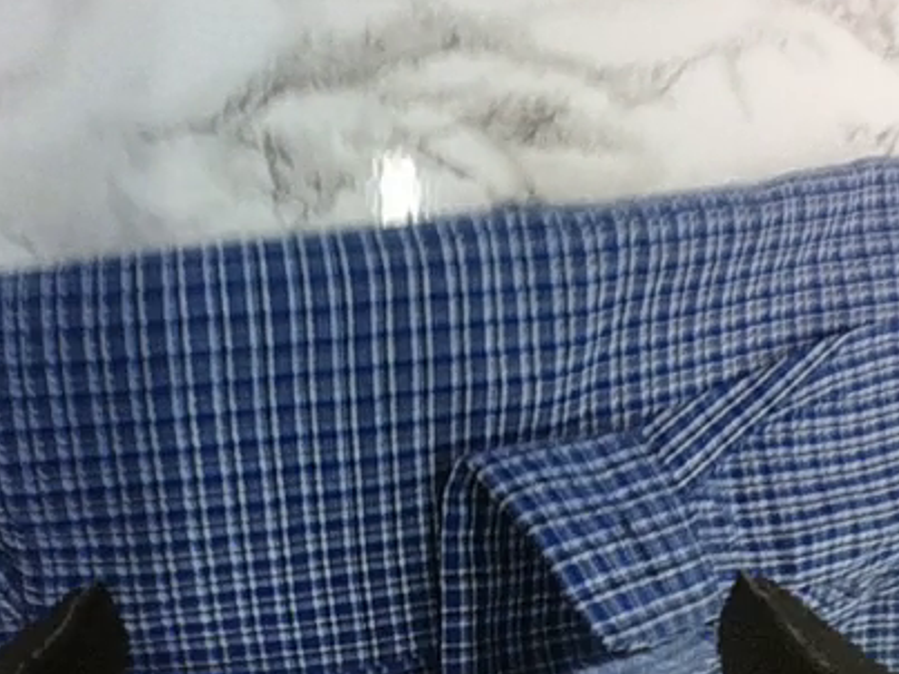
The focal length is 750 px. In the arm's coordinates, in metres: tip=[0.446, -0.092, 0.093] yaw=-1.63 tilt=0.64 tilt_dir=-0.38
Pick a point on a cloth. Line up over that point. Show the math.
Cloth: at (413, 492)
Where the gripper would land: (355, 535)
Gap right in the image ≈ 0.013 m
Gap up in the image ≈ 0.010 m
Image right, in the arm's axes = (cos(yaw), sin(yaw)) = (cos(-1.63), sin(-1.63)) = (-0.059, -0.998)
Image up, in the arm's axes = (-sin(yaw), cos(yaw)) = (0.998, -0.059)
Move = gap right · image right + gap up · image up = 0.013 · (-0.059, -0.998) + 0.010 · (0.998, -0.059) = (0.009, -0.014) m
New position = tip + move = (0.446, -0.092) + (0.009, -0.014) = (0.455, -0.106) m
Length of the move = √(0.009² + (-0.014)²) = 0.017 m
Lined up to begin with (within 0.02 m)? 0.017 < 0.02, so yes
